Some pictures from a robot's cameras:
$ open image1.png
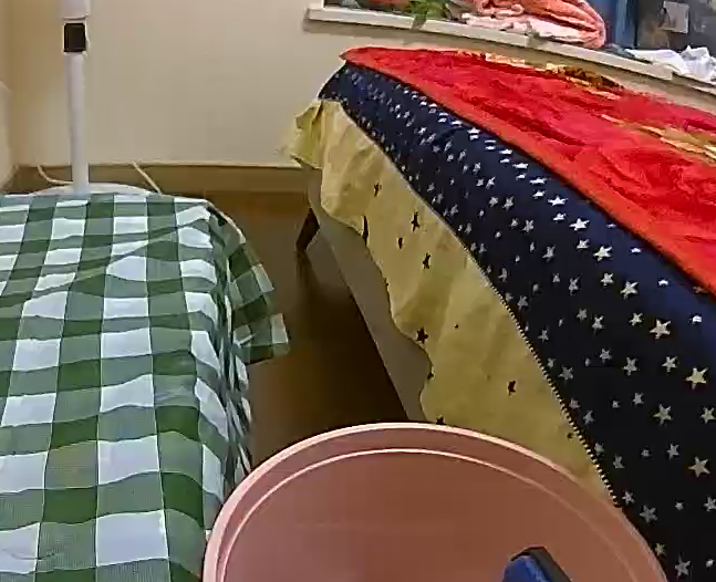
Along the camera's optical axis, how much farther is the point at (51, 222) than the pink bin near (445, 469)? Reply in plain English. Around 189 millimeters, I think.
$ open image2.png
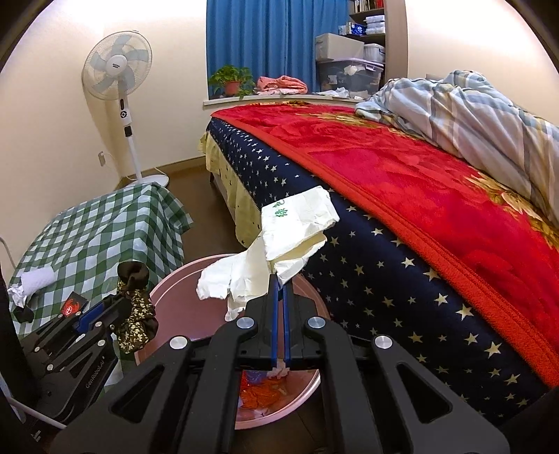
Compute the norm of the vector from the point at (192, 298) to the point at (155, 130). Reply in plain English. Approximately 1428 millimeters.
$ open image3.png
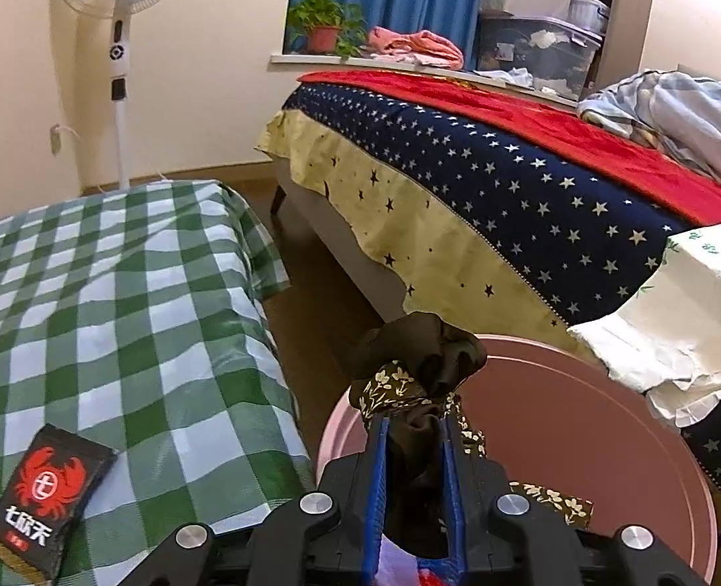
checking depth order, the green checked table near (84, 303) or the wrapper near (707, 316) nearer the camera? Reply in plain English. The wrapper, by the look of it.
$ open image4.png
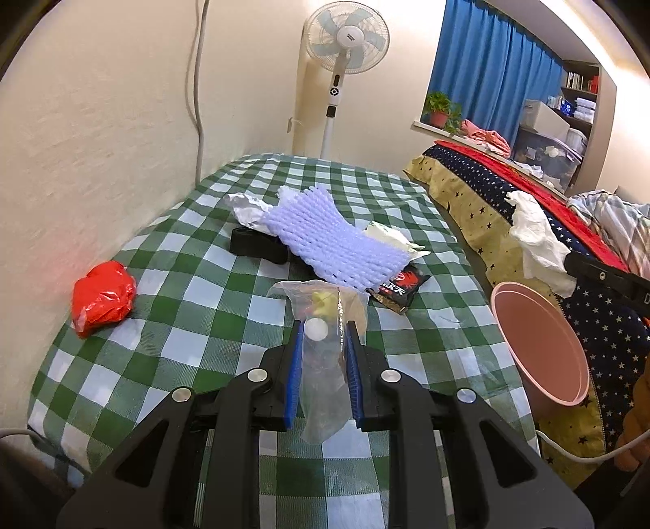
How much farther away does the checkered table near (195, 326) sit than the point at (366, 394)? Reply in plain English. My estimate is 107 millimeters.
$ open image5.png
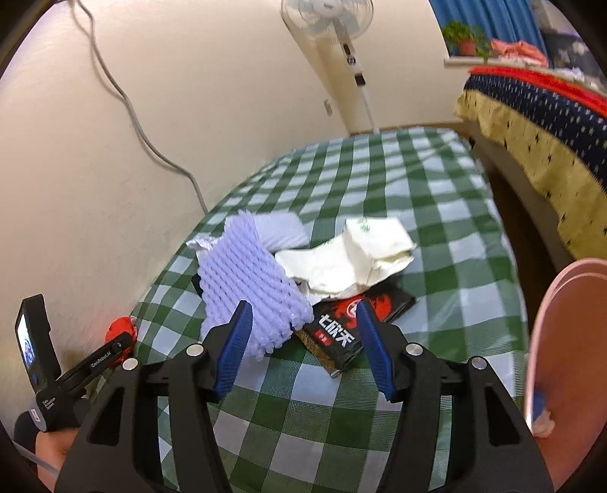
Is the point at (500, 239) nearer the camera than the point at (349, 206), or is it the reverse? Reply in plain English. The point at (500, 239) is in front.
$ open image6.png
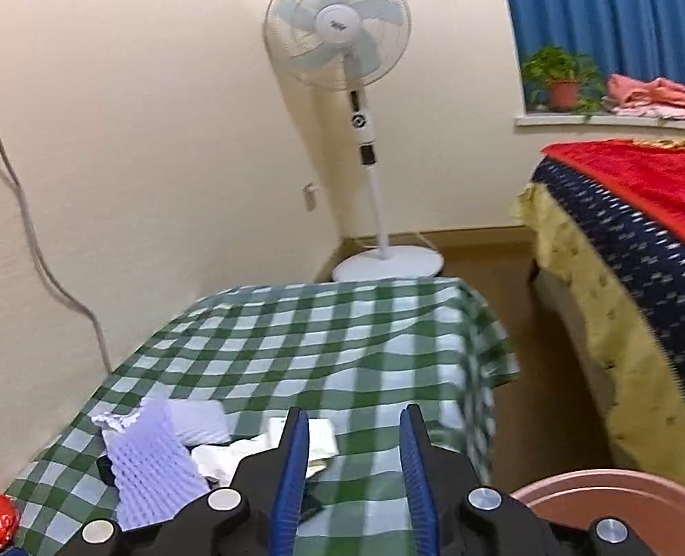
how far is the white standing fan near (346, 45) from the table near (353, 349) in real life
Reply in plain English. About 1004 millimeters.
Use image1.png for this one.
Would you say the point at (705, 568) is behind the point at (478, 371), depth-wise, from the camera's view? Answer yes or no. no
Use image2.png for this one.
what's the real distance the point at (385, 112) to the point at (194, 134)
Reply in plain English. My estimate is 1292 millimeters.
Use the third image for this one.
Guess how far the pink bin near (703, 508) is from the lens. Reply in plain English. Approximately 158 millimeters.
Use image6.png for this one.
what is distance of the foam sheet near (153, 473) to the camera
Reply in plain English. It's about 292 millimeters away.
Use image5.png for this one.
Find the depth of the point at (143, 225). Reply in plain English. 317 millimeters.
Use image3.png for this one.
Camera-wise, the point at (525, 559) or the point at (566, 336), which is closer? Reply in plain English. I'd say the point at (525, 559).
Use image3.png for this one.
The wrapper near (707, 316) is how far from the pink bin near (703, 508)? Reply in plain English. That's roughly 137 millimeters.
